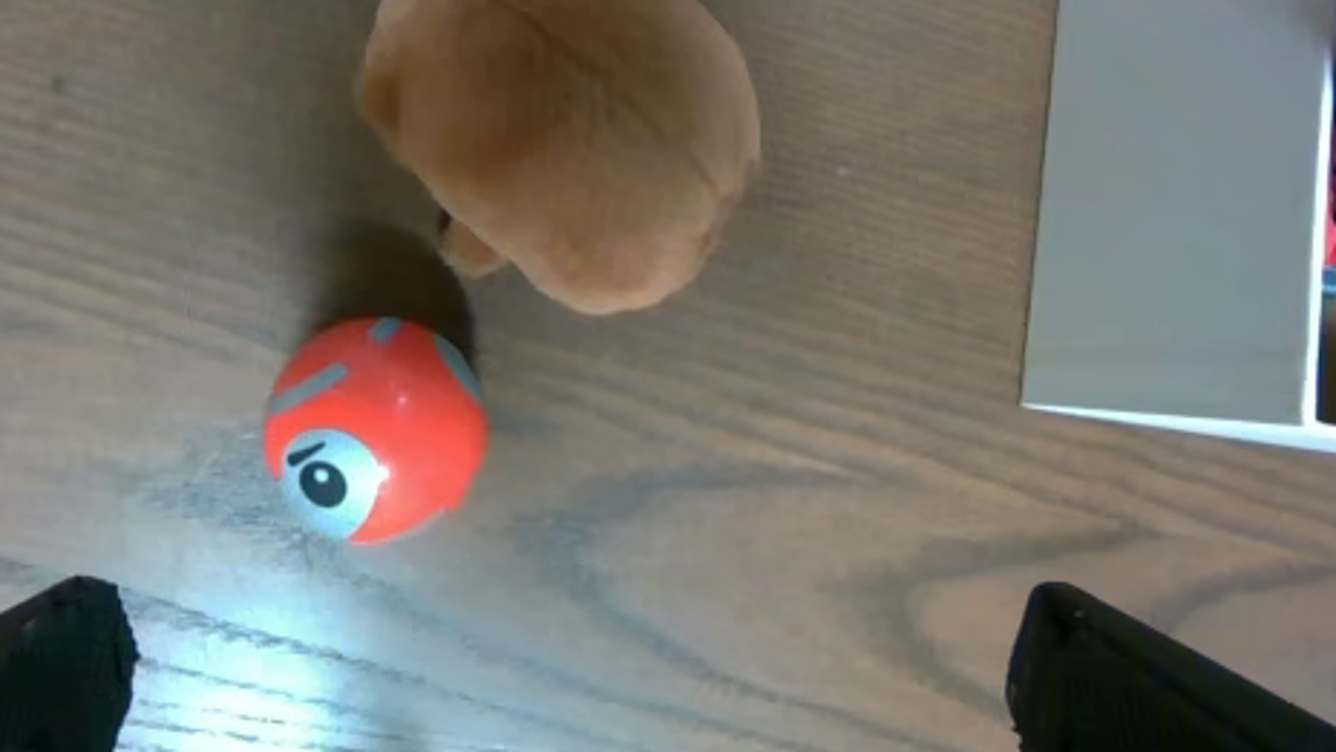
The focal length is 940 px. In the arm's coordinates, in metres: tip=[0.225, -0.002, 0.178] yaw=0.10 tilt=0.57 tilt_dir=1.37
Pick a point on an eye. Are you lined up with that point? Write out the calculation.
Eye: pixel (335, 473)
Spot straight below the gripper: (445, 482)
Gap right in the picture ≈ -0.027 m
Gap up in the picture ≈ 0.003 m
Picture right, in the arm's axes = (cos(yaw), sin(yaw)) = (cos(0.10), sin(0.10)) = (0.995, 0.100)
Picture up, in the arm's axes = (-sin(yaw), cos(yaw)) = (-0.100, 0.995)
Move = gap right × picture right + gap up × picture up = -0.027 × (0.995, 0.100) + 0.003 × (-0.100, 0.995) = (-0.027, 0.000) m
Target = tip + move = (0.225, -0.002) + (-0.027, 0.000) = (0.198, -0.002) m
Distance to move = √((-0.027)² + 0.000²) = 0.027 m
Lined up (within 0.02 m)? 0.027 ≥ 0.02, so no
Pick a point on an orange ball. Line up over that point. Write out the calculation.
Orange ball: pixel (372, 424)
Spot straight below the gripper: (445, 482)
Gap right in the picture ≈ -0.018 m
Gap up in the picture ≈ 0.015 m
Picture right, in the arm's axes = (cos(yaw), sin(yaw)) = (cos(0.10), sin(0.10)) = (0.995, 0.100)
Picture up, in the arm's axes = (-sin(yaw), cos(yaw)) = (-0.100, 0.995)
Move = gap right × picture right + gap up × picture up = -0.018 × (0.995, 0.100) + 0.015 × (-0.100, 0.995) = (-0.019, 0.013) m
Target = tip + move = (0.225, -0.002) + (-0.019, 0.013) = (0.206, 0.011) m
Distance to move = √((-0.019)² + 0.013²) = 0.023 m
Lined up before the move (within 0.02 m)? 0.023 ≥ 0.02, so no
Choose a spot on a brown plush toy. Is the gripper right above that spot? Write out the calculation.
Brown plush toy: pixel (554, 84)
Spot straight below the gripper: (445, 482)
Gap right in the picture ≈ 0.021 m
Gap up in the picture ≈ 0.093 m
Picture right, in the arm's axes = (cos(yaw), sin(yaw)) = (cos(0.10), sin(0.10)) = (0.995, 0.100)
Picture up, in the arm's axes = (-sin(yaw), cos(yaw)) = (-0.100, 0.995)
Move = gap right × picture right + gap up × picture up = 0.021 × (0.995, 0.100) + 0.093 × (-0.100, 0.995) = (0.012, 0.095) m
Target = tip + move = (0.225, -0.002) + (0.012, 0.095) = (0.237, 0.093) m
Distance to move = √(0.012² + 0.095²) = 0.096 m
Lined up (within 0.02 m)? 0.096 ≥ 0.02, so no
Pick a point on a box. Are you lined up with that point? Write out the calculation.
Box: pixel (1193, 341)
Spot straight below the gripper: (445, 482)
Gap right in the picture ≈ 0.195 m
Gap up in the picture ≈ 0.038 m
Picture right, in the arm's axes = (cos(yaw), sin(yaw)) = (cos(0.10), sin(0.10)) = (0.995, 0.100)
Picture up, in the arm's axes = (-sin(yaw), cos(yaw)) = (-0.100, 0.995)
Move = gap right × picture right + gap up × picture up = 0.195 × (0.995, 0.100) + 0.038 × (-0.100, 0.995) = (0.190, 0.057) m
Target = tip + move = (0.225, -0.002) + (0.190, 0.057) = (0.415, 0.055) m
Distance to move = √(0.190² + 0.057²) = 0.198 m
Lined up (within 0.02 m)? 0.198 ≥ 0.02, so no
